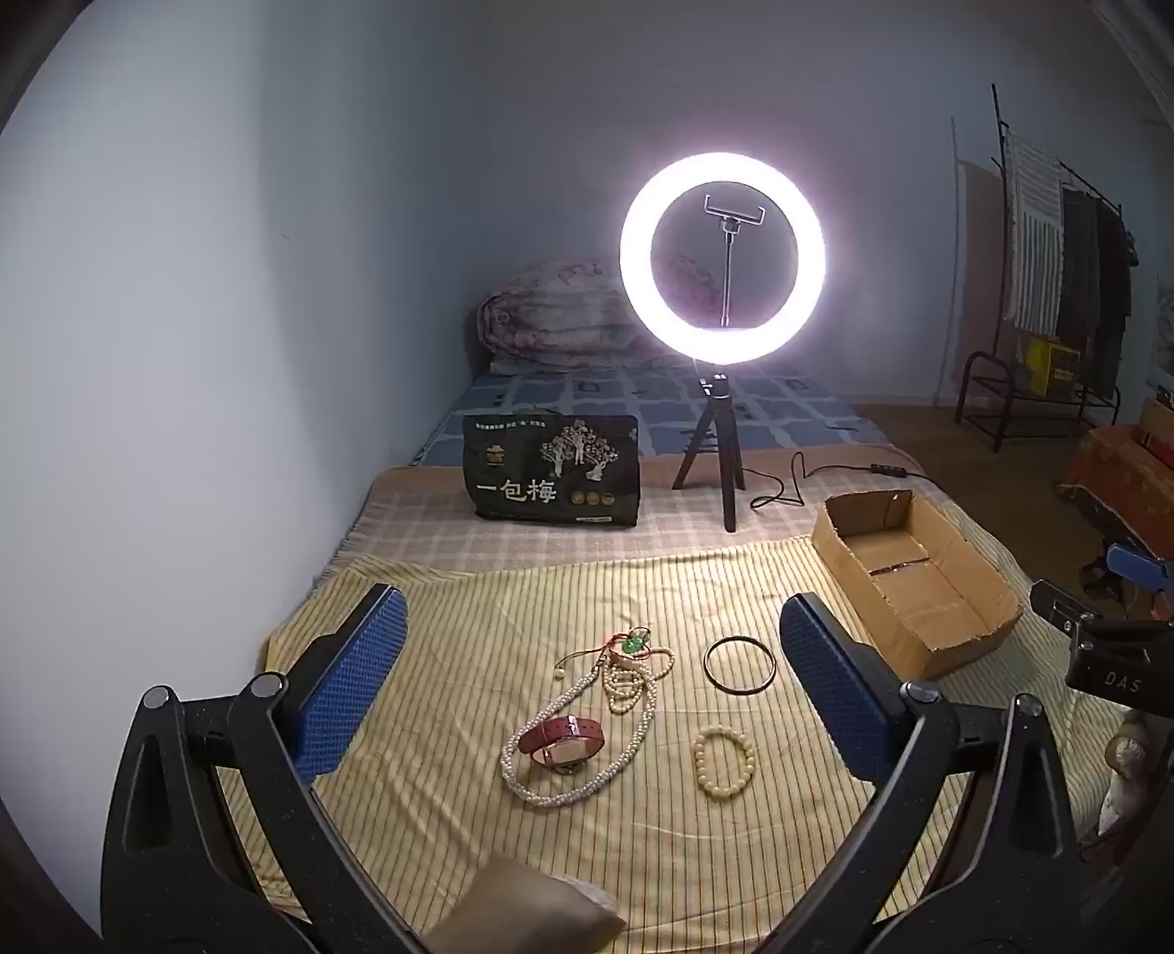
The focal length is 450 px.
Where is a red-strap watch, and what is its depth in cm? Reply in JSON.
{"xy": [562, 742], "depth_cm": 28.9}
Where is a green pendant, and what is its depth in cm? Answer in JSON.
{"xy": [632, 646], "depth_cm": 41.9}
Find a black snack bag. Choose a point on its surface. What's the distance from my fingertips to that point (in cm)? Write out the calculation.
Where the fingertips would meet: at (586, 581), depth ≈ 13.1 cm
Black snack bag: at (551, 470), depth ≈ 59.5 cm
Ahead = object depth − fingertip depth = 59.5 − 13.1 = 46.4 cm
Right of the fingertips ≈ -4.7 cm
Down from the fingertips ≈ -2.5 cm
Distance = √(ahead² + right² + down²) = √(46.4² + (-4.7)² + (-2.5)²) = 46.7 cm
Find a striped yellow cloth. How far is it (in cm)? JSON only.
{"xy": [514, 845], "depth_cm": 24.2}
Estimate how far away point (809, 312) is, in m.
0.508
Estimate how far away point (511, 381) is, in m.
1.284
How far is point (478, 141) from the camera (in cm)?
128.9
